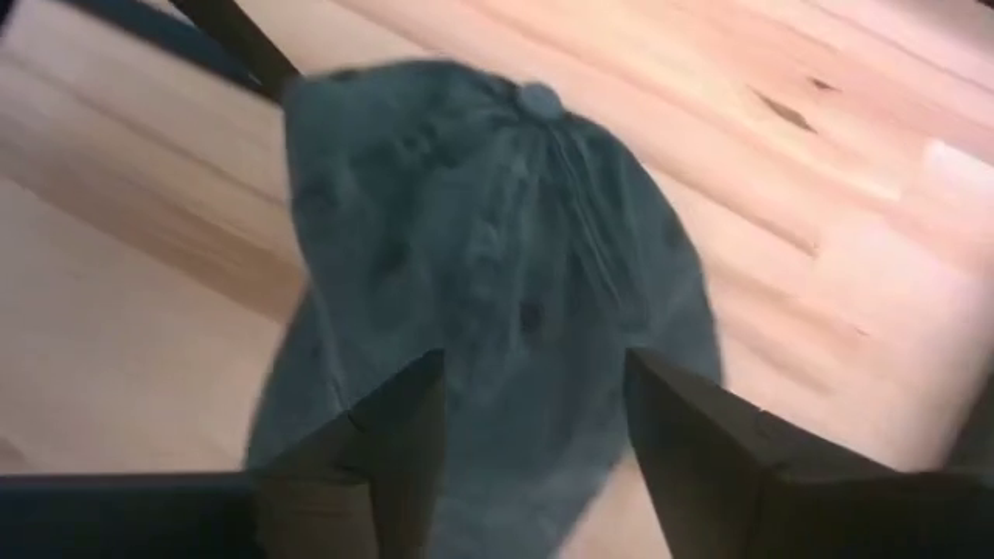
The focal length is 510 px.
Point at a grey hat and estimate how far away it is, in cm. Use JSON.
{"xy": [499, 249], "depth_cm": 15.8}
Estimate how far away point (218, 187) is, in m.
0.232
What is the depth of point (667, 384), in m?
0.086
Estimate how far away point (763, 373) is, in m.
0.225
